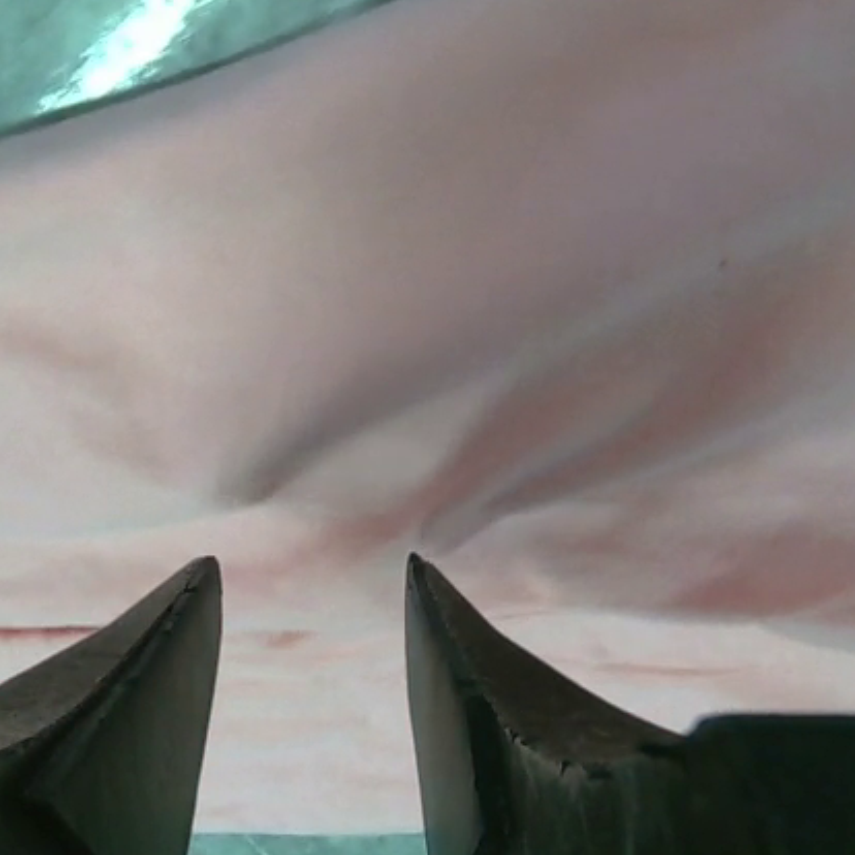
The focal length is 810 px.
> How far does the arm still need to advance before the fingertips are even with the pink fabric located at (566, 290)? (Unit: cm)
2.2
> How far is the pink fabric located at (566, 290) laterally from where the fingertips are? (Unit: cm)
4.1 right
